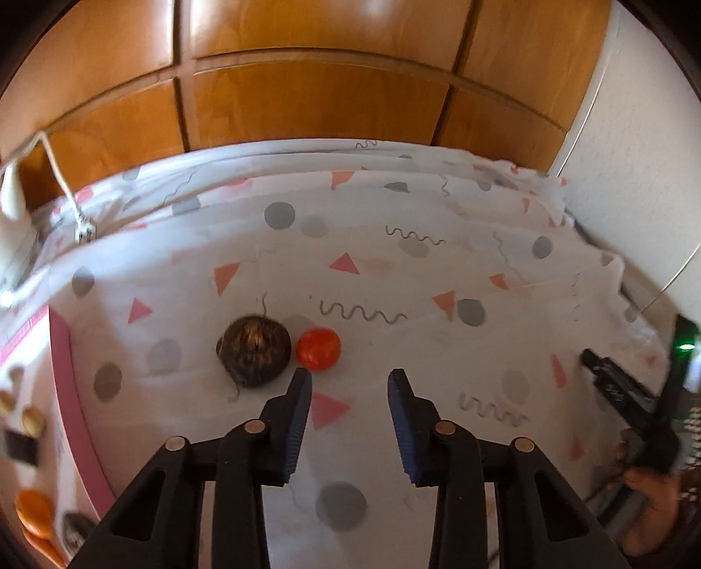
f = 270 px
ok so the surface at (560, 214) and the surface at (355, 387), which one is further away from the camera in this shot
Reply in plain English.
Looks like the surface at (560, 214).
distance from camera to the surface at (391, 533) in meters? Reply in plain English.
The camera is 0.116 metres from the surface at (391, 533).
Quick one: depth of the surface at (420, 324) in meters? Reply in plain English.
It's 0.210 metres away.
